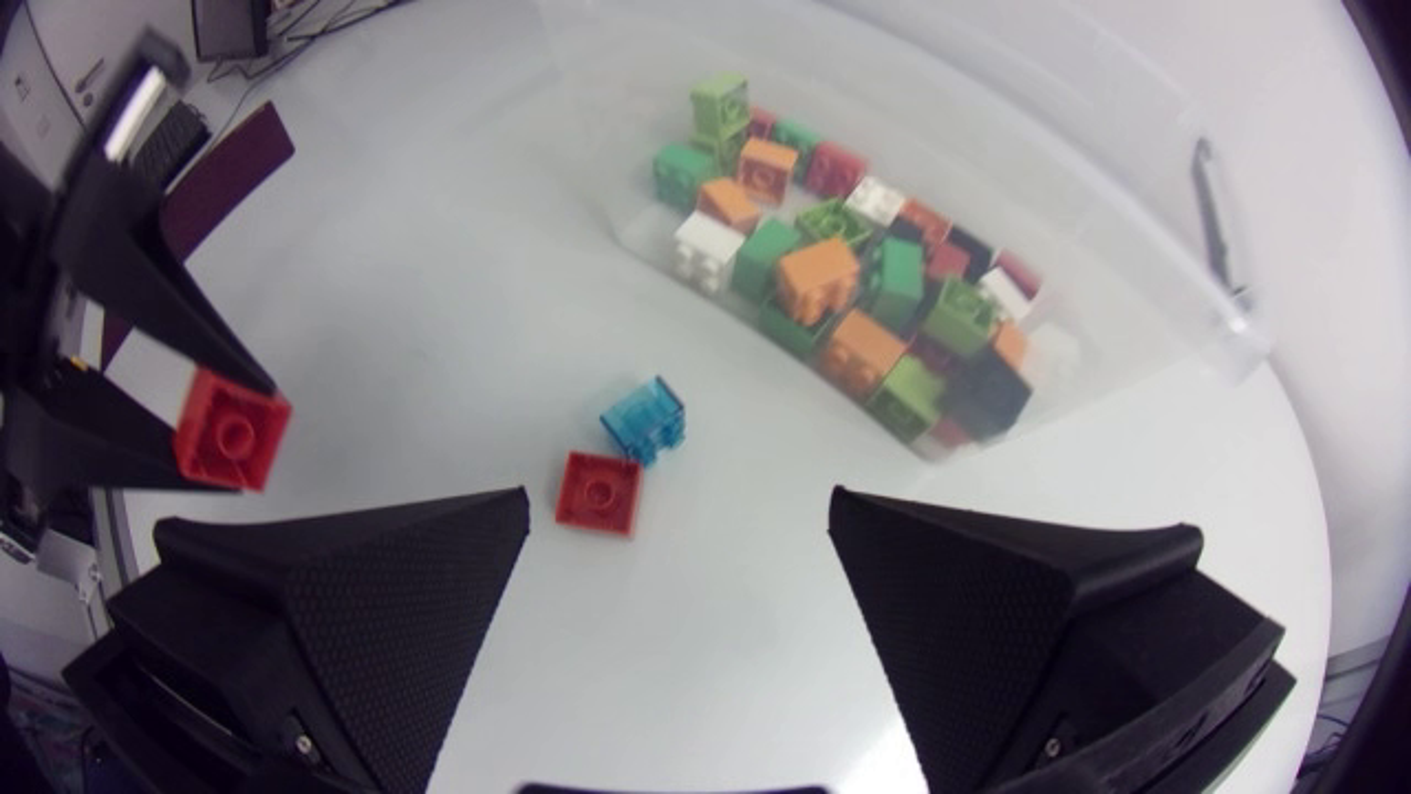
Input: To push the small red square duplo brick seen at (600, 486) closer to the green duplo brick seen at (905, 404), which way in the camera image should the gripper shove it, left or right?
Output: Right.
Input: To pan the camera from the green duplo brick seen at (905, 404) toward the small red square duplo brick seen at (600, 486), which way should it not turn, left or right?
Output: Right.
